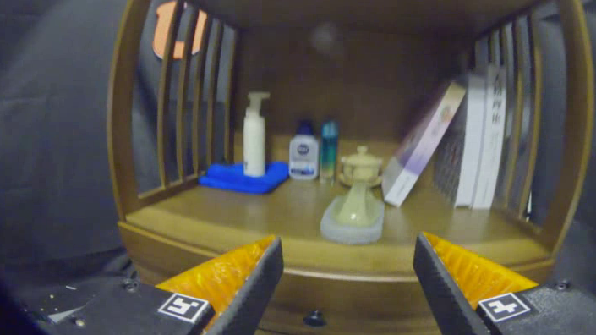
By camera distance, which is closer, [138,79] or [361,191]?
[361,191]

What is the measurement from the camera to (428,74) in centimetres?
48.4

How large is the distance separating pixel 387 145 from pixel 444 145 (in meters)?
0.12

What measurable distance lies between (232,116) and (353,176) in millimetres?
315

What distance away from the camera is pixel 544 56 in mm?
569

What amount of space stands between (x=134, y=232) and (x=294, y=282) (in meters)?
0.22

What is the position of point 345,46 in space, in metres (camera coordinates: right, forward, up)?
(0.092, 0.510, 0.289)

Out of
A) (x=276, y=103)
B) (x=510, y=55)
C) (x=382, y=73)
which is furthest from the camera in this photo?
(x=276, y=103)

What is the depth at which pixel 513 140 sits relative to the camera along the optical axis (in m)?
0.30

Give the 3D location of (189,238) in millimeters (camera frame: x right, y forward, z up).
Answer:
(-134, 302, -100)

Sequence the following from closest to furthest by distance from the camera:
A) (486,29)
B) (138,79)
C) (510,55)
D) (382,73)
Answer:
1. (510,55)
2. (486,29)
3. (382,73)
4. (138,79)

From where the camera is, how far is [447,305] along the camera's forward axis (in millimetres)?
83

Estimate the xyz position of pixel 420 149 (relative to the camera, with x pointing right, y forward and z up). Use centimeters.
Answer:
(18.5, 38.4, 2.9)

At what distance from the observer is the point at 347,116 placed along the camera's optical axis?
551 millimetres

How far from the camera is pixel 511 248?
23.5 centimetres

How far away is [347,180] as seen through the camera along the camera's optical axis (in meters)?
0.52

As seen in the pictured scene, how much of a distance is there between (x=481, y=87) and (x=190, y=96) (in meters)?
0.51

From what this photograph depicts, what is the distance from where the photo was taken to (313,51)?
1.737 feet

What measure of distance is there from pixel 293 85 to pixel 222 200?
316 millimetres

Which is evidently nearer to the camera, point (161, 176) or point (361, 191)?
point (361, 191)

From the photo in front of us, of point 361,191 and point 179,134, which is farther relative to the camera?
point 179,134

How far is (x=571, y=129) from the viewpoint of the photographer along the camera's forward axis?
0.17 metres

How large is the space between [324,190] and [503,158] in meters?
0.32
